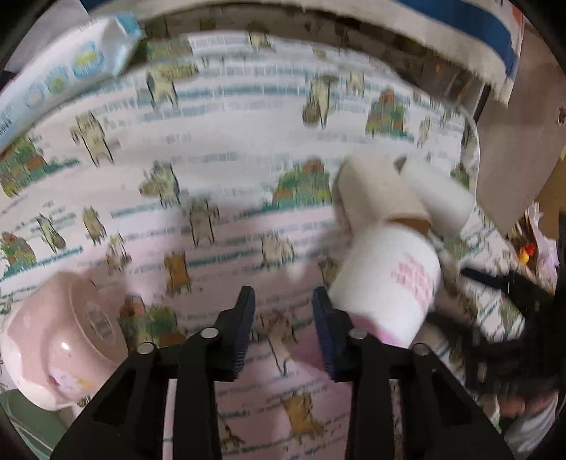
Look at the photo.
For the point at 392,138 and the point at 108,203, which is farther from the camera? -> The point at 392,138
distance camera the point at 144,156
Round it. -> 0.15 m
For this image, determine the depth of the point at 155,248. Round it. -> 0.18 m
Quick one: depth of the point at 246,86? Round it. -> 0.14 m
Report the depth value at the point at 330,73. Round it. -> 0.15 m
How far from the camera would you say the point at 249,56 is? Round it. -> 0.13 m
